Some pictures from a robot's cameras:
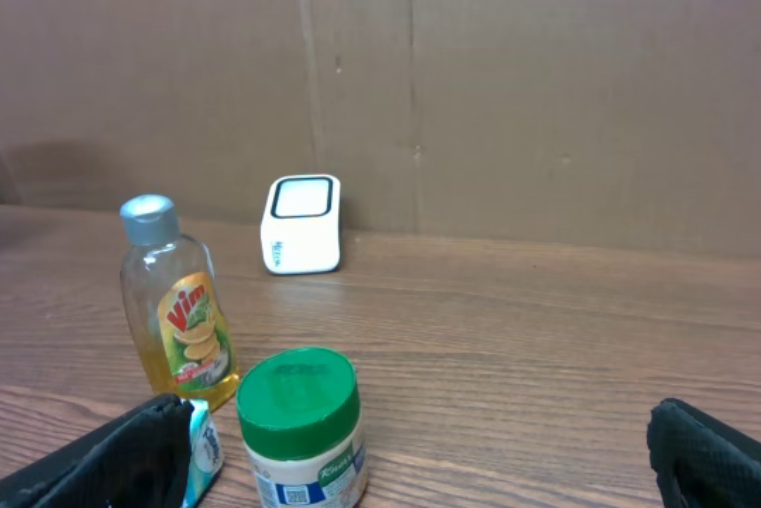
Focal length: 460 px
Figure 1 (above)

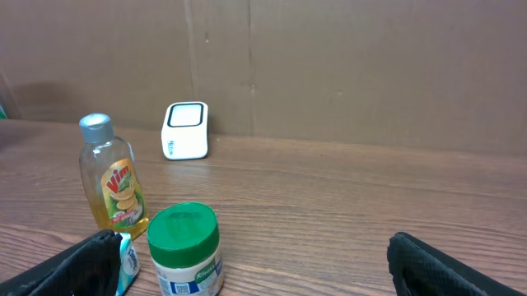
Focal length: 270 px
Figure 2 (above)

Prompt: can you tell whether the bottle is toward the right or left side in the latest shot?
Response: left

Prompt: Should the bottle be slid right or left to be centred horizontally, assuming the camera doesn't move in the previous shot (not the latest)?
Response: right

